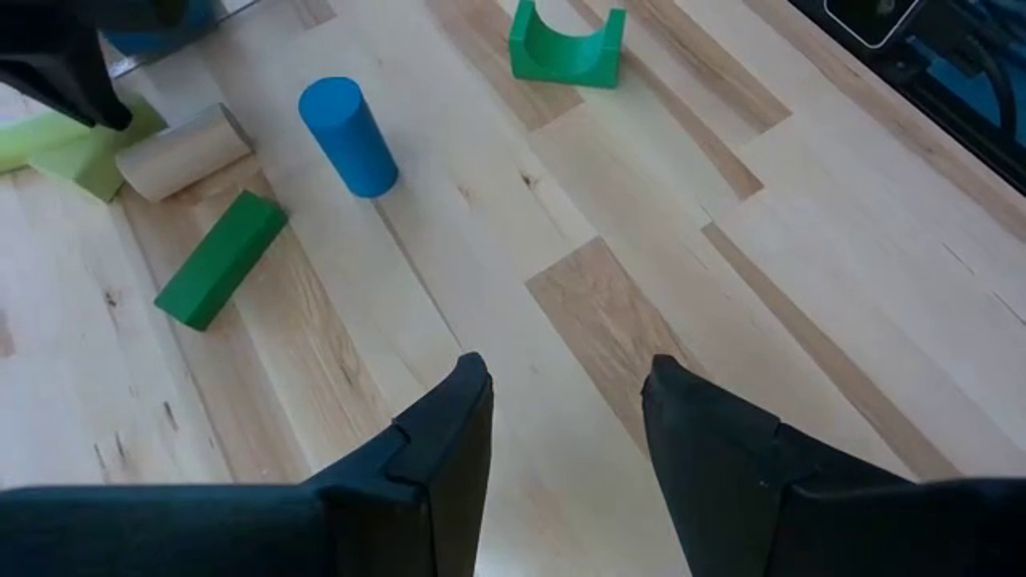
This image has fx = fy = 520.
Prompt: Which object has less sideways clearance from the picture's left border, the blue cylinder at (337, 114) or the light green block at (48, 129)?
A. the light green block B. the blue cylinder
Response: A.

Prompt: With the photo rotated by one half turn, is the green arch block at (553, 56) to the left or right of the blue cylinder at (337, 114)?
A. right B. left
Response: B.

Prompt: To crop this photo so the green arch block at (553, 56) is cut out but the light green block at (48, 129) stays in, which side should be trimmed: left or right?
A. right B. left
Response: A.

